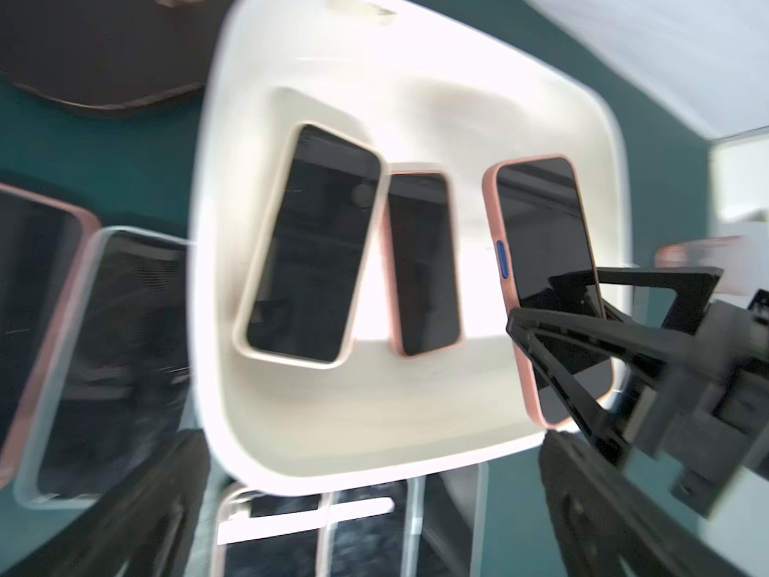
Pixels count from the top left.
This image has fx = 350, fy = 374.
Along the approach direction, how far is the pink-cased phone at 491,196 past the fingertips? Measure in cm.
14.9 cm
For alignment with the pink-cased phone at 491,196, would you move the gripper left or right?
Right
